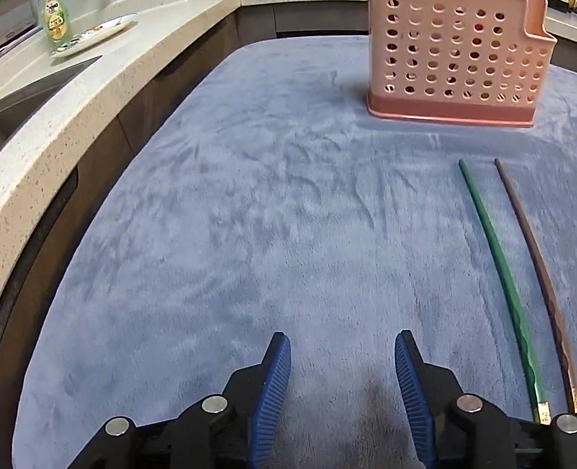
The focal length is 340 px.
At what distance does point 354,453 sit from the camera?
0.13 meters

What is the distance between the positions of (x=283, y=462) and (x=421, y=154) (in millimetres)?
248

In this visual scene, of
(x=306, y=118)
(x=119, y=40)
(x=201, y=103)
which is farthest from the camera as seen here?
(x=119, y=40)

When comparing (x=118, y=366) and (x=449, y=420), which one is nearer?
(x=449, y=420)

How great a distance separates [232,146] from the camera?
30.4 cm

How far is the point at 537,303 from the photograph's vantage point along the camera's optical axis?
0.535ft

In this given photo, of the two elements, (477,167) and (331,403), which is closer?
(331,403)

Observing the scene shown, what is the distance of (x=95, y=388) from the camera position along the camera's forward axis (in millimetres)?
171

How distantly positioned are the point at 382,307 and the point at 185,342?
0.379 feet

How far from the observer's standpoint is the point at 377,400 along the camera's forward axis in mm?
149

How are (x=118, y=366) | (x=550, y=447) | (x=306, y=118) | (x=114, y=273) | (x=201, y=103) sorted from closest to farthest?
(x=550, y=447) < (x=118, y=366) < (x=114, y=273) < (x=306, y=118) < (x=201, y=103)

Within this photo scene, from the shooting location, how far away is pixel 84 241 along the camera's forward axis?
25.6 cm

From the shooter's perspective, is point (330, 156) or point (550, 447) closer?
point (550, 447)

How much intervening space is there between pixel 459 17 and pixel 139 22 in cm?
63.3

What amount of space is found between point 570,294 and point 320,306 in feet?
0.54

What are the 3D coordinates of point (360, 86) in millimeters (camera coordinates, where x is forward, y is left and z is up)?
(357, -78, 170)

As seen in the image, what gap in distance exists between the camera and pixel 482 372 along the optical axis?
0.479 ft

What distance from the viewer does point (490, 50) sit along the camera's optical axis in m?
0.23

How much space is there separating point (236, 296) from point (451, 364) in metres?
0.13

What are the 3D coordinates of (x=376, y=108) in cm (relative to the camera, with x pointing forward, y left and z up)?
(31.0, -8.3, 12.5)

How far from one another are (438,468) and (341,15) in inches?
32.68

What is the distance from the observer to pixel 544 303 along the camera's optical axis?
6.37 inches

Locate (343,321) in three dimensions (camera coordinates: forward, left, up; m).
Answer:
(0.180, -0.030, -0.047)
